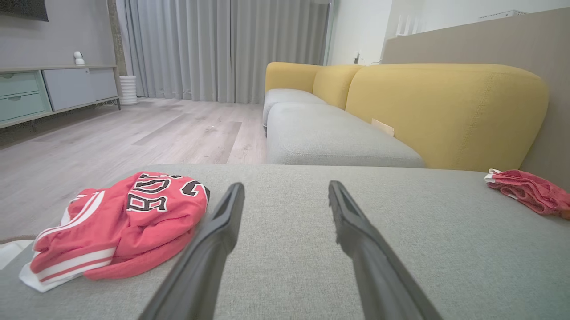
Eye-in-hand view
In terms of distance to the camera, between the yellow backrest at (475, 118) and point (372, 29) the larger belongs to point (372, 29).
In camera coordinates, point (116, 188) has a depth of 0.29 m.
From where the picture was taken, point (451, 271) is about 0.26 m away.
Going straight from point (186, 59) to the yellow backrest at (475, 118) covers 3.87 m.
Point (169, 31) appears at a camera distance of 3.24 m.
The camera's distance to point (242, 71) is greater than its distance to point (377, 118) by 2.36 m.
